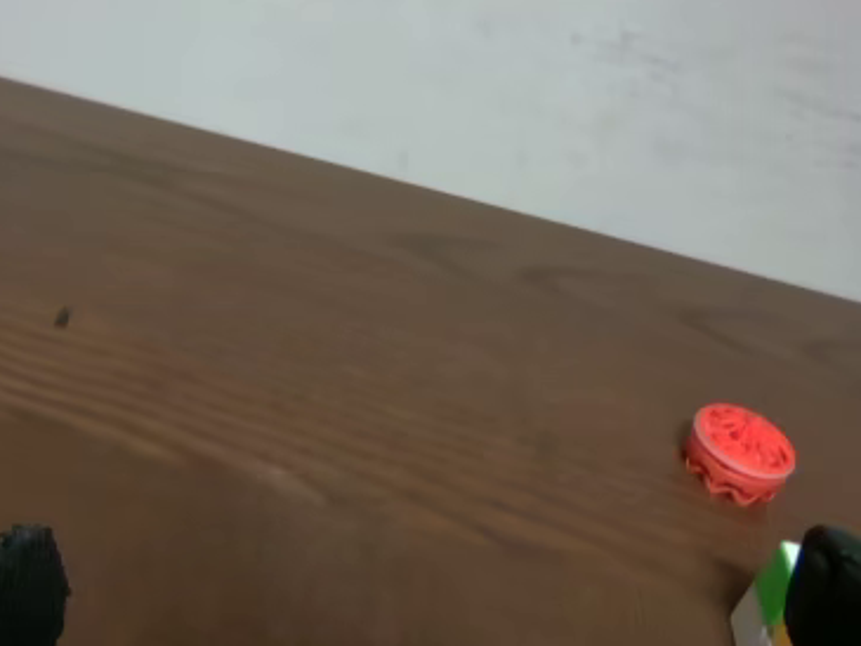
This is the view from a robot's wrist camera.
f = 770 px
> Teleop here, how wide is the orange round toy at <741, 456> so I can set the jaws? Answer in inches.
Roughly 1.8 in
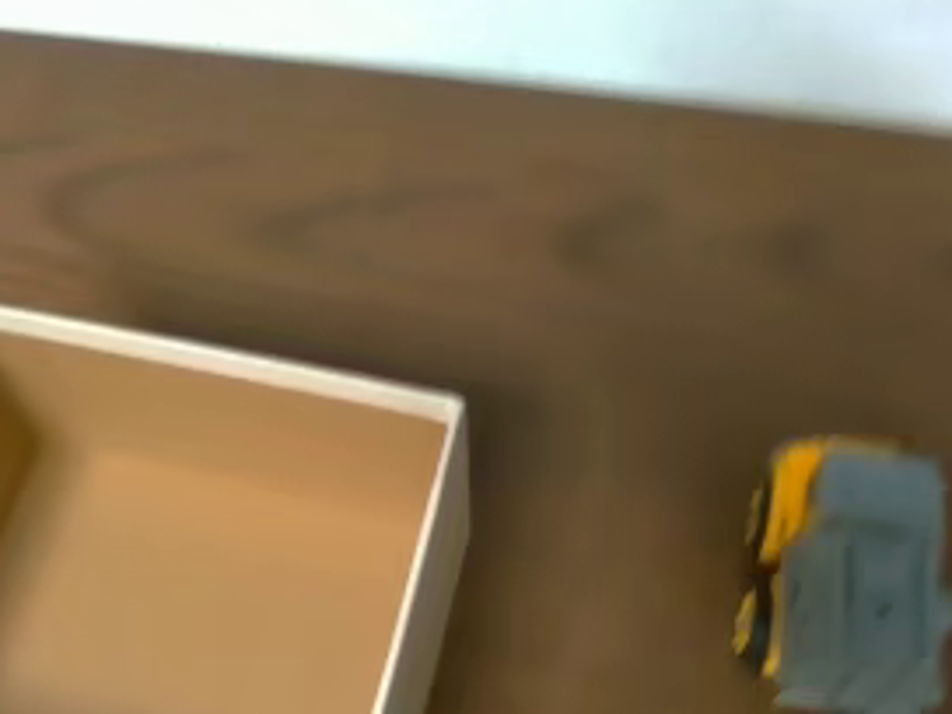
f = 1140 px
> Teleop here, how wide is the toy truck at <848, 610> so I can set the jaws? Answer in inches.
Roughly 2.8 in
